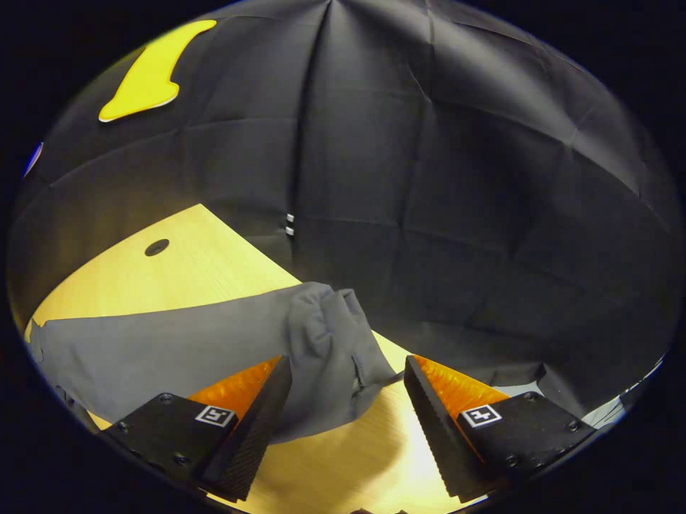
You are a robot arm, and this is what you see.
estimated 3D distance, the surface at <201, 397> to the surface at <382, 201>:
57.8 cm.
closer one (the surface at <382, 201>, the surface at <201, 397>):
The surface at <201, 397>.
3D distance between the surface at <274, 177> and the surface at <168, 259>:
40.0 cm.
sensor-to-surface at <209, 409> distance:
6.2 cm.
